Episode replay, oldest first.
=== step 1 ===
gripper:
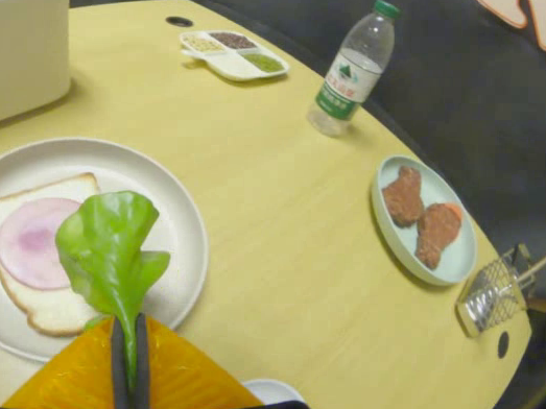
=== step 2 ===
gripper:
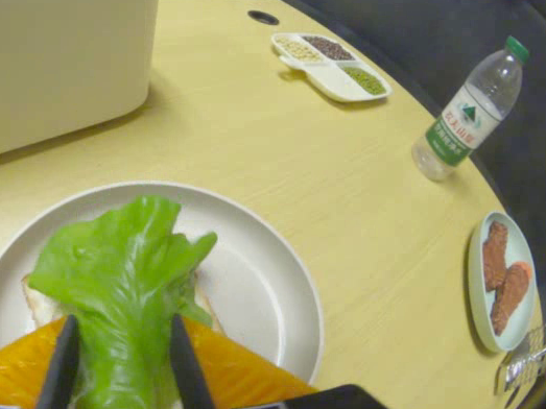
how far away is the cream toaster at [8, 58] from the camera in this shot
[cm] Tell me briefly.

13.4cm from the camera.

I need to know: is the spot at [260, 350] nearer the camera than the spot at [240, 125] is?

yep

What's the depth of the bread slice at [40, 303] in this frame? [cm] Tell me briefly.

Its depth is about 13.4cm.

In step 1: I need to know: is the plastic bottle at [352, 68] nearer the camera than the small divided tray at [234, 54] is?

yep

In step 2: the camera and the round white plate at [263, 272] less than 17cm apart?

nope

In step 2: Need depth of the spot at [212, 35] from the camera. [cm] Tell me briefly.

Roughly 41.0cm from the viewpoint.

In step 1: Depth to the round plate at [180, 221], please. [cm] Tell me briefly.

It's about 27.5cm away.

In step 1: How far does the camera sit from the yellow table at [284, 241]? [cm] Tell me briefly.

33.4cm.

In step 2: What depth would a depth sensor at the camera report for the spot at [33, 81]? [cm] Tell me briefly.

The depth is 16.3cm.

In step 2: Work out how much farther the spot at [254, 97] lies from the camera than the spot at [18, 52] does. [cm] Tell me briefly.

It's 21.9cm deeper.

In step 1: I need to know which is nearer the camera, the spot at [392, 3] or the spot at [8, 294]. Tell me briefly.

Closer: the spot at [8, 294]

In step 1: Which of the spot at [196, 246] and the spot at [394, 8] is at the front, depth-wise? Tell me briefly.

The nearer one is the spot at [196, 246].

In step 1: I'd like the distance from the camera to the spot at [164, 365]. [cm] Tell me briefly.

Looks like 9.9cm.

